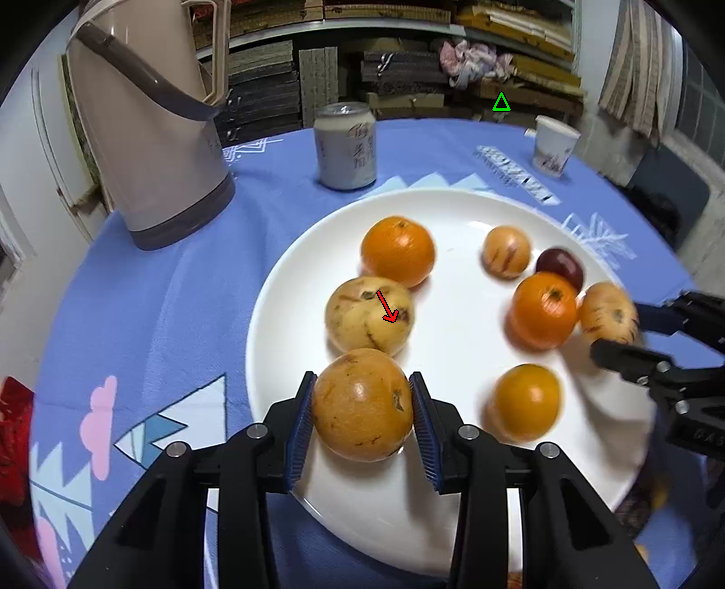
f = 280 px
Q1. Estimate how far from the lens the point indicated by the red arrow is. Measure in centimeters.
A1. 12.6 centimeters.

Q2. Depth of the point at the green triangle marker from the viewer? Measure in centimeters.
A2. 91.3 centimeters.

